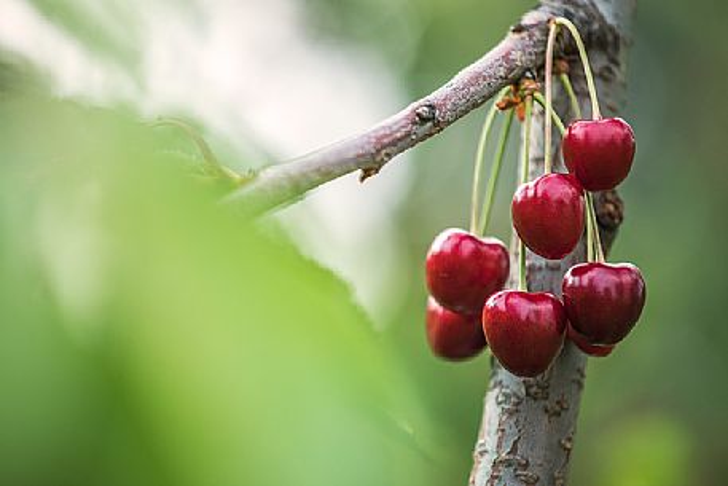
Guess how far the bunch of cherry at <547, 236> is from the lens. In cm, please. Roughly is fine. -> roughly 47 cm
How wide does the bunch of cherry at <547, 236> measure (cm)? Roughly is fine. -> roughly 6 cm
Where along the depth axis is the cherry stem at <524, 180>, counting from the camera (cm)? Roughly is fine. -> roughly 49 cm
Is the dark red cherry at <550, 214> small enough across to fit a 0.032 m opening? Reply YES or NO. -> YES
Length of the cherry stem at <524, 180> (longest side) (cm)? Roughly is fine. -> roughly 6 cm
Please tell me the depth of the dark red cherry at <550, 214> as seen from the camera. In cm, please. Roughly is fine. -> roughly 47 cm
